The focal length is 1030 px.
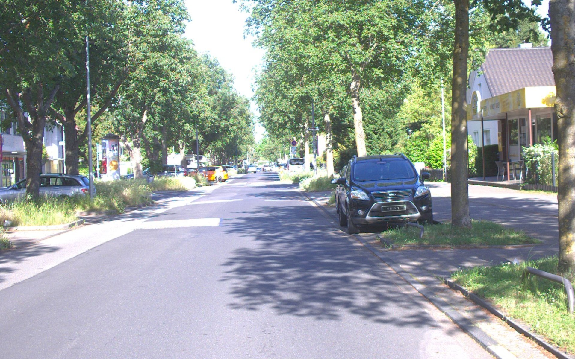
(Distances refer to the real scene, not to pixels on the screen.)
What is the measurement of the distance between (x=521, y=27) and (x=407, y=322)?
12.3 m

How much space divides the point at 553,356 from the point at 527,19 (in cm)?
1400

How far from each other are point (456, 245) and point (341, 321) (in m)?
7.20

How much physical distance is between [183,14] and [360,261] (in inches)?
1139

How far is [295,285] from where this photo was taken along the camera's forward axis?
504 inches

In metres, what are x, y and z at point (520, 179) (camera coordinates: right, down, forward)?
(9.16, 0.13, 39.94)

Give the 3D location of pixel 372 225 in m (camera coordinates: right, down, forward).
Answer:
(1.83, 1.04, 21.76)

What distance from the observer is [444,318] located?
33.0 ft

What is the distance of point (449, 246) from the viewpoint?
1672 centimetres

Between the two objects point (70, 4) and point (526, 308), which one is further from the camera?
point (70, 4)

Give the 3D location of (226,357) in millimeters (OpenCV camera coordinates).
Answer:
(-463, 1413, 8043)

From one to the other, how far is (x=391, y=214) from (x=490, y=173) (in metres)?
28.8

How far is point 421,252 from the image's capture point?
654 inches

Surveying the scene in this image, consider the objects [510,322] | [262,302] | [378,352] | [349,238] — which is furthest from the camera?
[349,238]

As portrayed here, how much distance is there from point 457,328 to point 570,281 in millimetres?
1148

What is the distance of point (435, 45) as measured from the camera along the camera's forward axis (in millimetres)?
34748

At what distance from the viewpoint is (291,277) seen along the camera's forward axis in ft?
45.4

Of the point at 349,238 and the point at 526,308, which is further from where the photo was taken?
the point at 349,238

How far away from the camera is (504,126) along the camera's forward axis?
173 ft

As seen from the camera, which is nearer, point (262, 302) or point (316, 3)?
point (262, 302)

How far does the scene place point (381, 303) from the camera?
36.3 feet

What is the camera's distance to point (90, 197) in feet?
117

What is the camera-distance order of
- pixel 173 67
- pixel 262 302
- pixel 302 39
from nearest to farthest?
pixel 262 302 → pixel 302 39 → pixel 173 67
